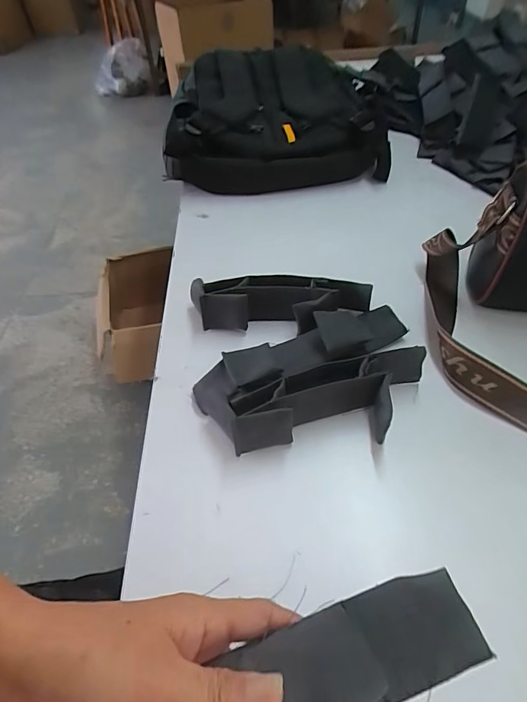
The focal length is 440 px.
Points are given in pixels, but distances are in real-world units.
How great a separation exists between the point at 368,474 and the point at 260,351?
15.3cm

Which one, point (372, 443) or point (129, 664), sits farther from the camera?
point (372, 443)

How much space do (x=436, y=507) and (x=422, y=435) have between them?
0.064m

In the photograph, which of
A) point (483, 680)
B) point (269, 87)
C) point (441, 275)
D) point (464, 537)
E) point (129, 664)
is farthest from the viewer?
point (269, 87)

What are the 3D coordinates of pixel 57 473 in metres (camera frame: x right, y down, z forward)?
(-0.599, 0.355, 1.272)

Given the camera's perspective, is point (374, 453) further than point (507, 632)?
Yes

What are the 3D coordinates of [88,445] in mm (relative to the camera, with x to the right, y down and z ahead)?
(-535, 288, 1339)

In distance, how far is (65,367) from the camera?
158.3 centimetres

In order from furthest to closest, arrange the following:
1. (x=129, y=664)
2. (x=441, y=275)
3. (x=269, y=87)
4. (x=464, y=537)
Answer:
(x=269, y=87) → (x=441, y=275) → (x=464, y=537) → (x=129, y=664)

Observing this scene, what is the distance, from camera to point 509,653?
0.284m

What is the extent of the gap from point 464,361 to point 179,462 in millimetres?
279

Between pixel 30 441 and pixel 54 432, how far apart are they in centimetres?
6.9

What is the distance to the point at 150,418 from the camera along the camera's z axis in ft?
1.370

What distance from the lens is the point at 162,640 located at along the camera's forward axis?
18.3 centimetres

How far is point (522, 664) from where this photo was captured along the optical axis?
11.05 inches

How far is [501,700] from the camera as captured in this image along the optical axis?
26.7cm

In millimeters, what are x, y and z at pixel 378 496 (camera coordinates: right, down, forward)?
(93, 119, 357)

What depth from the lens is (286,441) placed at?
0.385m

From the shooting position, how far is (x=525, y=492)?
1.155 feet

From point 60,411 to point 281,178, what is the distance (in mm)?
1127

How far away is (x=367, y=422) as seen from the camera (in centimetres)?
39.6

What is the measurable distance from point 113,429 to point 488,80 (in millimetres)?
1283

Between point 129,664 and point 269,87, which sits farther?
point 269,87
